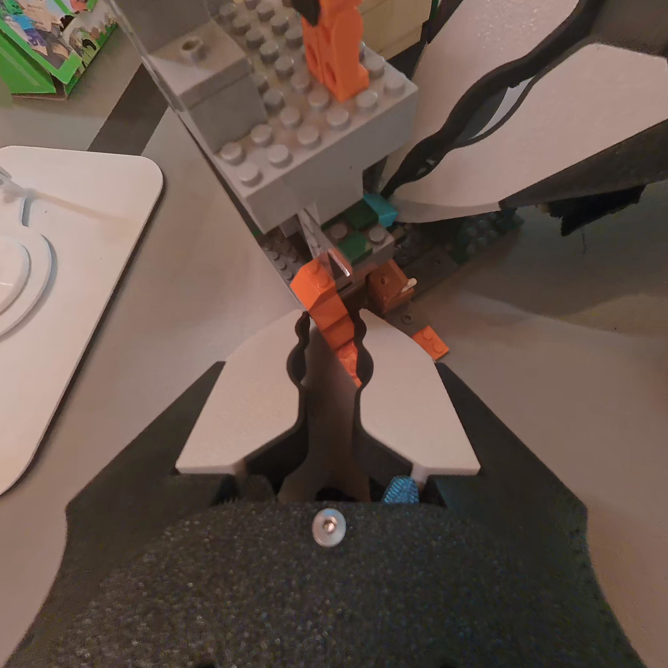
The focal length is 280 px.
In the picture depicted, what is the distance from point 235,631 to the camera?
0.125 feet

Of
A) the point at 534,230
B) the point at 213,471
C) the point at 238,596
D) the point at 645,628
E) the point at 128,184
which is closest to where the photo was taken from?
the point at 238,596

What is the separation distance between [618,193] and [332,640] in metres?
0.162

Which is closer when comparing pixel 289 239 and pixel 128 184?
pixel 289 239

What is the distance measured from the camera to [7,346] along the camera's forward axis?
16.5cm

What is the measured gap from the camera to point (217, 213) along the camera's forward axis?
7.24 inches

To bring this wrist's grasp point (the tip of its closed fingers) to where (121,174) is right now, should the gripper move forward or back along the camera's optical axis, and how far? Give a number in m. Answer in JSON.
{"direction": "forward", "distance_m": 0.055}

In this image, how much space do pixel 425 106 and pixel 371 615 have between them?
138 millimetres

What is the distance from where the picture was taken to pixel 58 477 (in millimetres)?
143

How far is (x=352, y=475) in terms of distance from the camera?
130mm

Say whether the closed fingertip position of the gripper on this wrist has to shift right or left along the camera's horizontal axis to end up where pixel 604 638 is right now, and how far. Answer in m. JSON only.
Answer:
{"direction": "right", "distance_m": 0.041}

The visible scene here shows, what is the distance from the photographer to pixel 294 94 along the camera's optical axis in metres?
0.067

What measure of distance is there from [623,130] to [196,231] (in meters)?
0.197

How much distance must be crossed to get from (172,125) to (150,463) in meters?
0.254

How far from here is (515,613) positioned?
4.0 centimetres

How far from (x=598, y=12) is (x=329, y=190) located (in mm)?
84

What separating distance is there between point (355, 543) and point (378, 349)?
62 millimetres

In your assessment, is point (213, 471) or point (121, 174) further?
point (121, 174)

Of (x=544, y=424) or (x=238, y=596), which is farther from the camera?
(x=544, y=424)

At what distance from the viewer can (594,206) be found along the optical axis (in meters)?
0.118

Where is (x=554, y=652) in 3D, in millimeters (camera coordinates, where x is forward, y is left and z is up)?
(37, -29, -42)

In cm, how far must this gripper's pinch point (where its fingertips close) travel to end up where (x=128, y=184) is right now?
17.8

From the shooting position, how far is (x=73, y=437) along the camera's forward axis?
0.149 m

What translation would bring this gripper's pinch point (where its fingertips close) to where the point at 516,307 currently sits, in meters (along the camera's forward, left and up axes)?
(0.002, -0.096, 0.005)

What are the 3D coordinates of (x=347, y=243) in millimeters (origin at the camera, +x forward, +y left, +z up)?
(85, -4, 27)

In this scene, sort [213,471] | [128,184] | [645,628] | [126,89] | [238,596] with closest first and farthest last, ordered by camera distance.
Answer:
[238,596] → [213,471] → [645,628] → [128,184] → [126,89]

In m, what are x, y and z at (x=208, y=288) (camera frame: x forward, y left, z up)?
(0.168, 0.075, 0.027)
